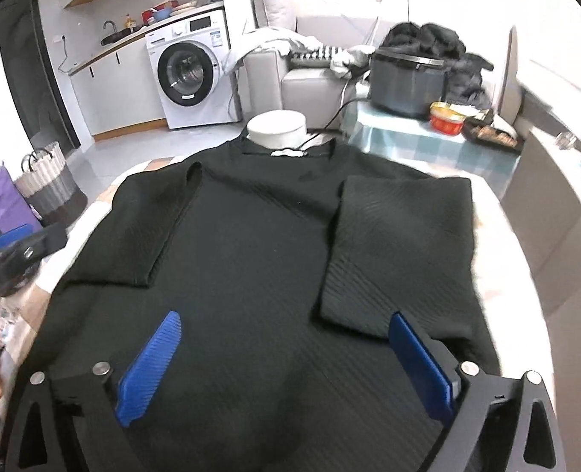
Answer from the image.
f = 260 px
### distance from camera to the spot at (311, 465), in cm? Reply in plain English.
In this image, the depth of the spot at (311, 465) is roughly 14.1 cm.

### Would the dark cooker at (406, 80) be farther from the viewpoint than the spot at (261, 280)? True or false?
true

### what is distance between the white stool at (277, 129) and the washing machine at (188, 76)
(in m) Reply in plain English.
The actual distance between the white stool at (277, 129) and the washing machine at (188, 76) is close to 1.151 m.

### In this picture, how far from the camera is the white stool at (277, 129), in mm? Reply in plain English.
The estimated depth of the white stool at (277, 129) from the camera is 1288 mm.

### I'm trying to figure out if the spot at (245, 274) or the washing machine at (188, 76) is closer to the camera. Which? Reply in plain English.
The nearer to the camera, of the spot at (245, 274) and the washing machine at (188, 76), is the spot at (245, 274).

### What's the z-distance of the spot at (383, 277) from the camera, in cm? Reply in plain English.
Along the camera's viewing axis, the spot at (383, 277) is 25.7 cm out.

